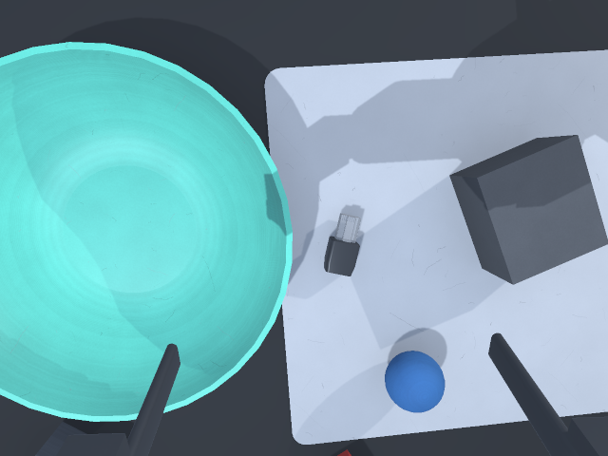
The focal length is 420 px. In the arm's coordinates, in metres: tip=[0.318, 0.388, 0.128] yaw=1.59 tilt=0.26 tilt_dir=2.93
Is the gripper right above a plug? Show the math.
Plug: at (343, 246)
Where the gripper would land: (307, 263)
Error right in the image ~ 0.020 m
Error up in the image ~ 0.013 m
Image right, in the arm's axes = (cos(yaw), sin(yaw)) = (cos(1.59), sin(1.59)) = (-0.019, 1.000)
Image up, in the arm's axes = (-sin(yaw), cos(yaw)) = (-1.000, -0.019)
Move = error right * image right + error up * image up = 0.020 * (-0.019, 1.000) + 0.013 * (-1.000, -0.019) = (-0.013, 0.020) m
Target = tip + move = (0.318, 0.388) + (-0.013, 0.020) = (0.305, 0.408) m
Distance to move = sqrt((-0.013)**2 + 0.020**2) = 0.024 m
Lined up (within 0.02 m)? 0.024 >= 0.02, so no
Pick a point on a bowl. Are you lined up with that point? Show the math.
Bowl: at (129, 231)
Where the gripper would land: (307, 263)
Error right in the image ~ -0.102 m
Error up in the image ~ 0.024 m
Image right, in the arm's axes = (cos(yaw), sin(yaw)) = (cos(1.59), sin(1.59)) = (-0.019, 1.000)
Image up, in the arm's axes = (-sin(yaw), cos(yaw)) = (-1.000, -0.019)
Move = error right * image right + error up * image up = -0.102 * (-0.019, 1.000) + 0.024 * (-1.000, -0.019) = (-0.022, -0.102) m
Target = tip + move = (0.318, 0.388) + (-0.022, -0.102) = (0.296, 0.286) m
Distance to move = sqrt((-0.022)**2 + (-0.102)**2) = 0.104 m
Lined up (within 0.02 m)? 0.104 >= 0.02, so no
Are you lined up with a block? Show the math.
Block: at (530, 207)
Where the gripper would land: (307, 263)
Error right in the image ~ 0.117 m
Error up in the image ~ 0.035 m
Image right, in the arm's axes = (cos(yaw), sin(yaw)) = (cos(1.59), sin(1.59)) = (-0.019, 1.000)
Image up, in the arm's axes = (-sin(yaw), cos(yaw)) = (-1.000, -0.019)
Move = error right * image right + error up * image up = 0.117 * (-0.019, 1.000) + 0.035 * (-1.000, -0.019) = (-0.037, 0.116) m
Target = tip + move = (0.318, 0.388) + (-0.037, 0.116) = (0.281, 0.504) m
Distance to move = sqrt((-0.037)**2 + 0.116**2) = 0.122 m
Lined up (within 0.02 m)? 0.122 >= 0.02, so no
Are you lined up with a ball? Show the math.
Ball: at (414, 381)
Where the gripper would land: (307, 263)
Error right in the image ~ 0.057 m
Error up in the image ~ -0.063 m
Image right, in the arm's axes = (cos(yaw), sin(yaw)) = (cos(1.59), sin(1.59)) = (-0.019, 1.000)
Image up, in the arm's axes = (-sin(yaw), cos(yaw)) = (-1.000, -0.019)
Move = error right * image right + error up * image up = 0.057 * (-0.019, 1.000) + (-0.063) * (-1.000, -0.019) = (0.062, 0.058) m
Target = tip + move = (0.318, 0.388) + (0.062, 0.058) = (0.380, 0.446) m
Distance to move = sqrt(0.062**2 + 0.058**2) = 0.085 m
Lined up (within 0.02 m)? 0.085 >= 0.02, so no
